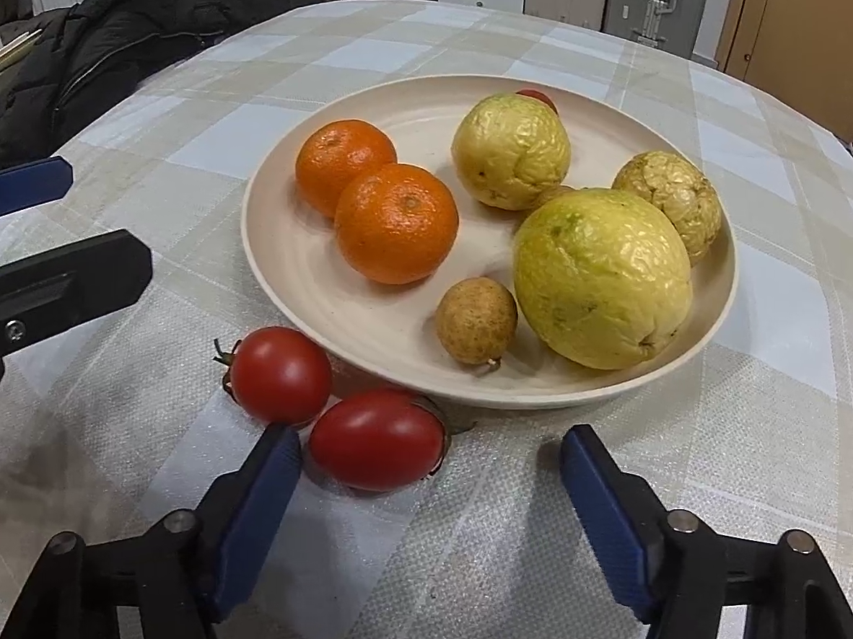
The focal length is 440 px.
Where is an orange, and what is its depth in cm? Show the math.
Position in the image: (395, 221)
Edges: (340, 249), (454, 200)
Size in pixels = sqrt((454 - 340)^2 + (249 - 200)^2) = 124 px
Actual size: about 4.2 cm
Distance from the camera = focal length * actual size / size in pixels = 440 * 4.2 / 124 = 14.9 cm
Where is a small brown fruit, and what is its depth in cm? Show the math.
Position in the image: (475, 319)
Edges: (456, 360), (496, 281)
Size in pixels = sqrt((496 - 456)^2 + (360 - 281)^2) = 89 px
Actual size: about 2.7 cm
Distance from the camera = focal length * actual size / size in pixels = 440 * 2.7 / 89 = 13.3 cm
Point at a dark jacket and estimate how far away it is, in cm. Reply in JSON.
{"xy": [134, 27], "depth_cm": 52.3}
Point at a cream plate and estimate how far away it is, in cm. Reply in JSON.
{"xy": [379, 329], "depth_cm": 15.5}
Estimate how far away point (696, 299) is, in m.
0.150
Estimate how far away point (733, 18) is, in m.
1.074
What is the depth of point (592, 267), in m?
0.109
